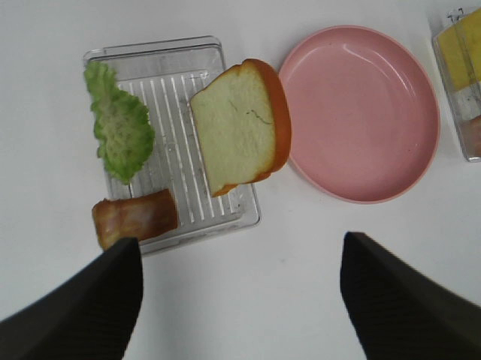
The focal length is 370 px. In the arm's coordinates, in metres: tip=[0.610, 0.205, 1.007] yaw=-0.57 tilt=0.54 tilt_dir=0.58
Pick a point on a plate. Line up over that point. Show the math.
Plate: at (359, 94)
Spot straight below the gripper: (169, 225)
Error right in the picture: about 0.225 m
Error up in the picture: about 0.161 m
Picture right, in the arm's axes = (cos(yaw), sin(yaw)) = (cos(-0.57), sin(-0.57)) = (0.842, -0.540)
Picture up, in the arm's axes = (-sin(yaw), cos(yaw)) = (0.540, 0.842)
Move = error right * picture right + error up * picture up = 0.225 * (0.842, -0.540) + 0.161 * (0.540, 0.842) = (0.276, 0.014) m
Goal = tip + move = (0.610, 0.205) + (0.276, 0.014) = (0.886, 0.219) m
Distance to move = sqrt(0.276^2 + 0.014^2) = 0.276 m
Already lined up (within 0.02 m)? 0.276 >= 0.02, so no
